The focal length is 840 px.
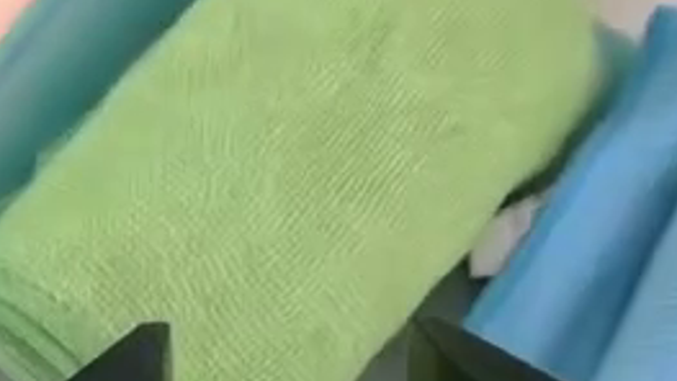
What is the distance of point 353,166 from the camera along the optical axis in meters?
0.173

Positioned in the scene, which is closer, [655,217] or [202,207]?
[202,207]

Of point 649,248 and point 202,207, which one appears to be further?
point 649,248

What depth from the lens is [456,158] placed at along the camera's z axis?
186 mm

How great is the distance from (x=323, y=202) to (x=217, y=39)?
0.042 metres

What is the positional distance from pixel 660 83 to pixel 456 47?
0.055 metres

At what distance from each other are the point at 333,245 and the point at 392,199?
0.018 meters

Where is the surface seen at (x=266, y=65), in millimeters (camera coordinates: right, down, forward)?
(-16, -26, 175)

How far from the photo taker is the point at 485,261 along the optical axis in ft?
0.675

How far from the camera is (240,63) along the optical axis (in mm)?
174

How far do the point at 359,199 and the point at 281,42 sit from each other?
38mm

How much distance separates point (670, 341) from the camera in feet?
0.566

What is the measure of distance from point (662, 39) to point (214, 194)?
0.412 ft

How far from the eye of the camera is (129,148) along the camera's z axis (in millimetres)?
158

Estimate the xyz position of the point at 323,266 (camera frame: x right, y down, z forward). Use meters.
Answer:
(-0.004, 0.015, 0.164)

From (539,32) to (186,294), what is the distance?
107 mm

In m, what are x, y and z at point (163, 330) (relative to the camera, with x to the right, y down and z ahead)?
(-0.022, 0.017, 0.101)

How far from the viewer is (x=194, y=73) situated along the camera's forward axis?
17.0 cm

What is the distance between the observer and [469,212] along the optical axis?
0.611 ft

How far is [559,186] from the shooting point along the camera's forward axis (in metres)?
0.208
